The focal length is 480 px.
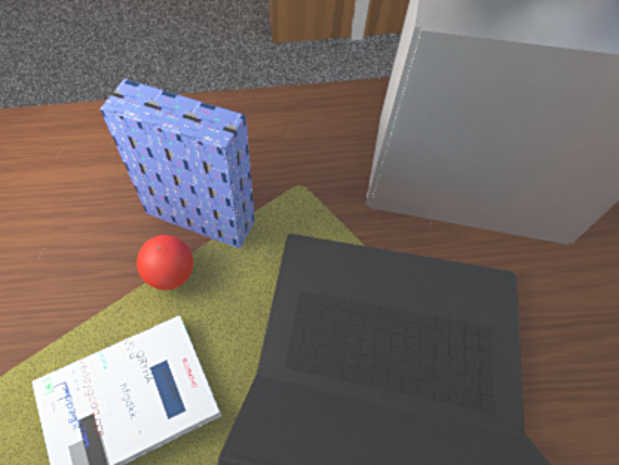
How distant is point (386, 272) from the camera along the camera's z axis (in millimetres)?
709

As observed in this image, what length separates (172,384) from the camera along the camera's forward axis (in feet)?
1.948

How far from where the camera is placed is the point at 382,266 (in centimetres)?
71.3

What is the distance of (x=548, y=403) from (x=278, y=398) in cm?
34.6

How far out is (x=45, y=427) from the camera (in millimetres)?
556

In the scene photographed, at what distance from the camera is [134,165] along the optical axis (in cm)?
63.5

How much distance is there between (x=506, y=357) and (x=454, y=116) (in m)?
0.318

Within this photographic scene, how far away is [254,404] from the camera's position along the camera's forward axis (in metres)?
0.533

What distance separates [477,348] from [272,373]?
0.892ft

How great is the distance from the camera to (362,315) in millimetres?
671

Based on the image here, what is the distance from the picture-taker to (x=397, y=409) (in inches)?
23.69

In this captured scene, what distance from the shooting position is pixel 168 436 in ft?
1.845

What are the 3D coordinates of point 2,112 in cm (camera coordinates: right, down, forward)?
(-58.4, -22.9, 85.0)

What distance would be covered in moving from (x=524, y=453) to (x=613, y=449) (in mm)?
147

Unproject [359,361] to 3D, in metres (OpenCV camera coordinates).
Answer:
(0.065, 0.170, 0.639)

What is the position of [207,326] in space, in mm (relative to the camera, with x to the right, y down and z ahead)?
(-145, 132, 663)
